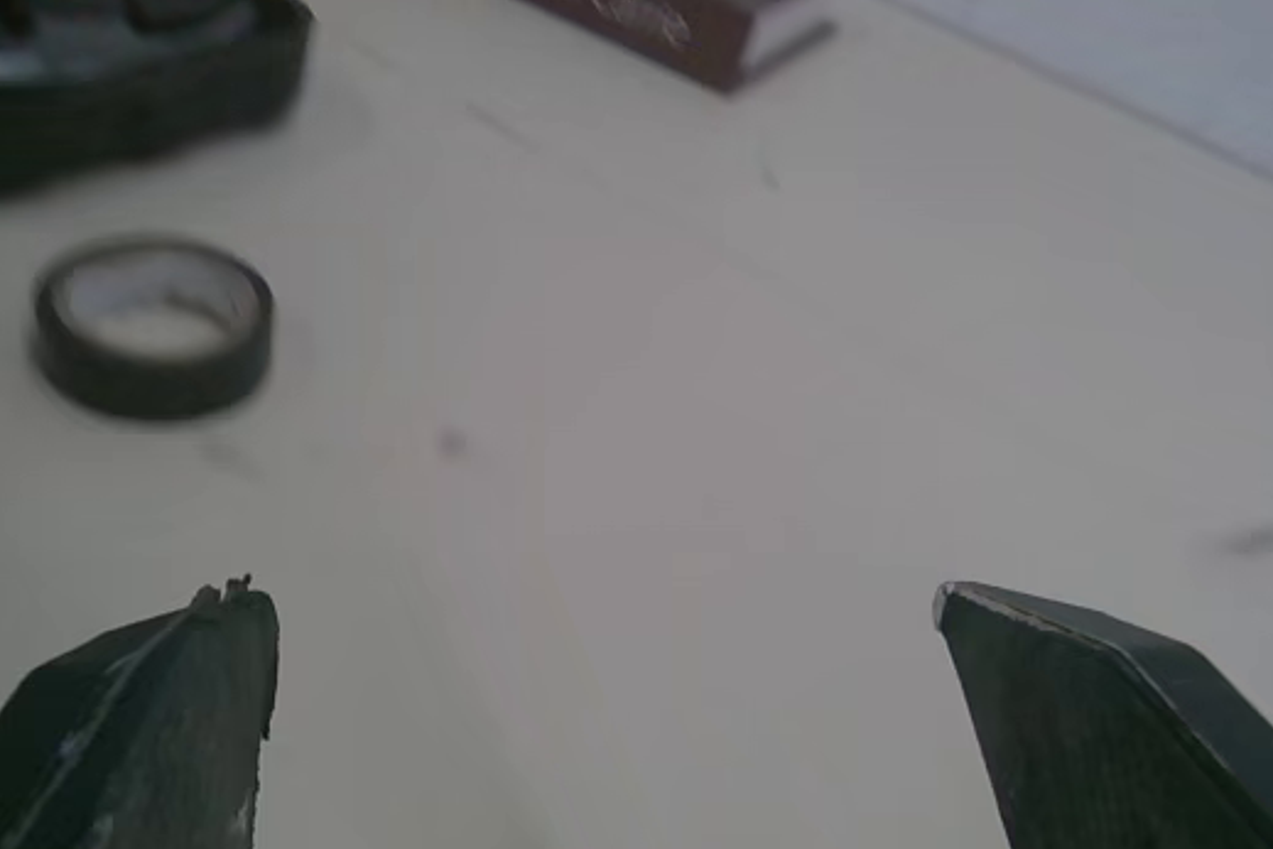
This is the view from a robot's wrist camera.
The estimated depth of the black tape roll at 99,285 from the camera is 0.23 m.
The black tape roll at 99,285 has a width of 0.05 m.
